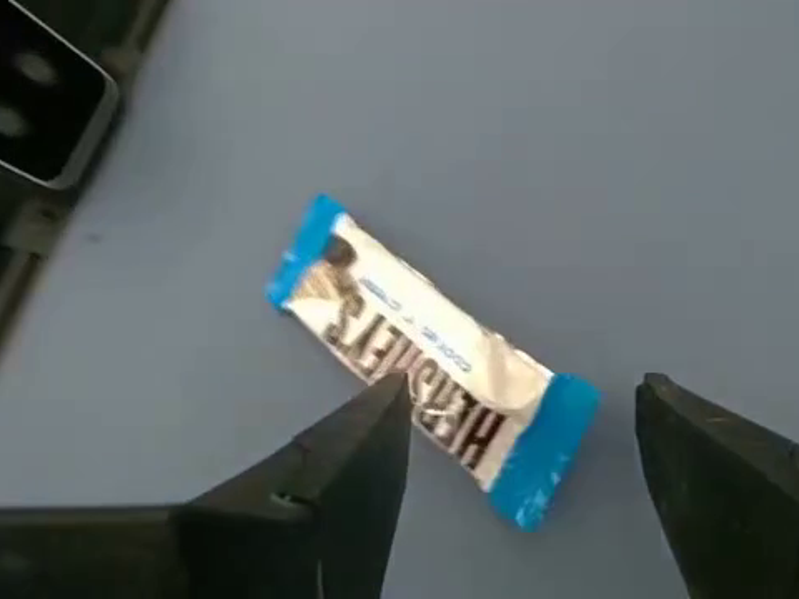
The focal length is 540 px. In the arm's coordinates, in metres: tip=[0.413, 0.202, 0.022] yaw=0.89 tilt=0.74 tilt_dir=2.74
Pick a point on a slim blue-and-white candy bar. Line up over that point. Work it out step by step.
Slim blue-and-white candy bar: pixel (425, 360)
Going straight down, the gripper lands at: (531, 396)
Offset right in the picture ≈ -0.024 m
Offset up in the picture ≈ 0.009 m
Picture right, in the arm's axes = (cos(yaw), sin(yaw)) = (cos(0.89), sin(0.89)) = (0.629, 0.777)
Picture up, in the arm's axes = (-sin(yaw), cos(yaw)) = (-0.777, 0.629)
Move = offset right × picture right + offset up × picture up = -0.024 × (0.629, 0.777) + 0.009 × (-0.777, 0.629) = (-0.022, -0.013) m
Target = tip + move = (0.413, 0.202) + (-0.022, -0.013) = (0.391, 0.189) m
Distance to move = √((-0.022)² + (-0.013)²) = 0.026 m
Lined up already (within 0.02 m)? 0.026 ≥ 0.02, so no
